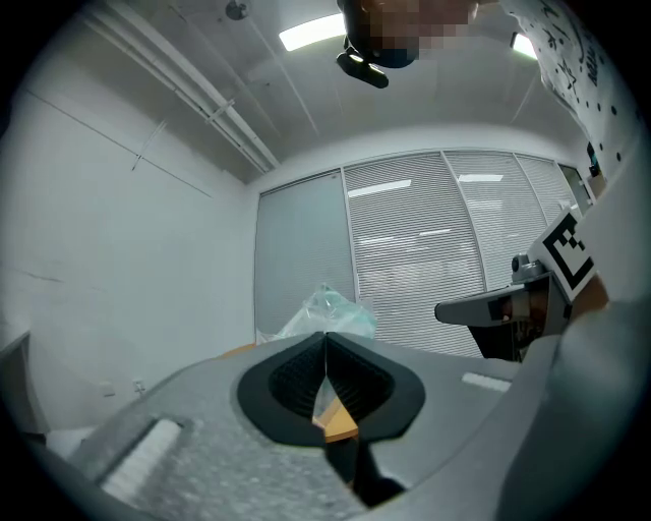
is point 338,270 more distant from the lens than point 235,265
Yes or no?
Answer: No
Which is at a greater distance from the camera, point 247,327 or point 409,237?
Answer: Point 247,327
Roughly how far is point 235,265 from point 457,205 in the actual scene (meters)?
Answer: Around 2.41m
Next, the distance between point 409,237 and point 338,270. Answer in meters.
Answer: Around 0.69m
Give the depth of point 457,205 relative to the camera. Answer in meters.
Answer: Around 1.13m
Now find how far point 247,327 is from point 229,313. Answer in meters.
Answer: Around 0.24m
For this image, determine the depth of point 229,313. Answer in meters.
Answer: Around 1.43m
